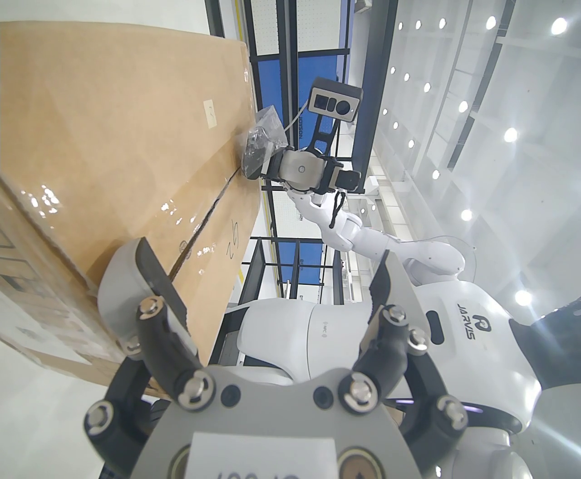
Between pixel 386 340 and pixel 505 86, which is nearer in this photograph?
pixel 386 340

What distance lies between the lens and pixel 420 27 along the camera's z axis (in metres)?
4.173

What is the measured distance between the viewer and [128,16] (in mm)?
259

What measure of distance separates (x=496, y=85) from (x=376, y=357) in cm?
553.9

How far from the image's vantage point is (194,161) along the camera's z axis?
0.556 feet

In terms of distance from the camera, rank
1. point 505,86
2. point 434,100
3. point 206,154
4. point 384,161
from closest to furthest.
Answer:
1. point 206,154
2. point 505,86
3. point 434,100
4. point 384,161

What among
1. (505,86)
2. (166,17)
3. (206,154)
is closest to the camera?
(206,154)

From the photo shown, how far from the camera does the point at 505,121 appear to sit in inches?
128.57

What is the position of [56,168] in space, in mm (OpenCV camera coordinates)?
(-77, -26, 70)

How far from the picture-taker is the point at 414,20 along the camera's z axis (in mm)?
4093

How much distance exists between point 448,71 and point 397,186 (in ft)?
7.786

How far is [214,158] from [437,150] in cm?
576.7

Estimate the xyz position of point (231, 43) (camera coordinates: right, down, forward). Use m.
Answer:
(-0.051, -0.220, 0.228)

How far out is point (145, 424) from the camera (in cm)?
6.8

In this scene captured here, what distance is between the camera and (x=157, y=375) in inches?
2.47

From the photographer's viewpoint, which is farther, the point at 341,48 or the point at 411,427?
the point at 341,48

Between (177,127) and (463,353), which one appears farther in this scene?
(463,353)

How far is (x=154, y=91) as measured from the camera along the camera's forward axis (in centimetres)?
11.9

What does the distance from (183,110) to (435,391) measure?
20.4 cm

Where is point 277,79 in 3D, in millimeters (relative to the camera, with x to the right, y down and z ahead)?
(-7, -1884, 2431)

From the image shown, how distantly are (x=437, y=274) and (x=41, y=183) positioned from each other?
70.3cm

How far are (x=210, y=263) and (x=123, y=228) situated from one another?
0.349 feet

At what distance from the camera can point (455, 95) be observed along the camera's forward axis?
388.0cm
